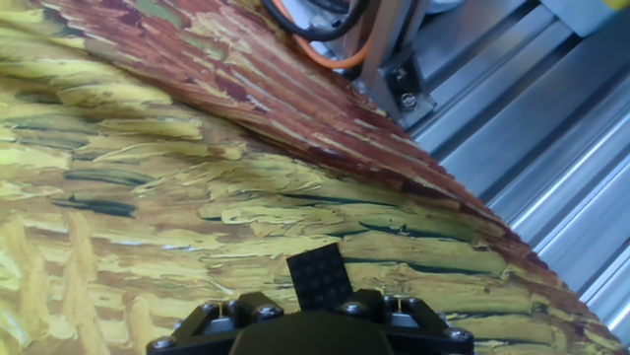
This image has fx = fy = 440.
As for the flat black Lego block seen at (320, 278) and point (513, 53), the farther away is point (513, 53).
From the viewpoint of this photo, point (148, 132) is 0.258 meters away.
The distance separating point (354, 245) and the flat black Lego block seen at (320, 278) is roughly 0.028 meters.
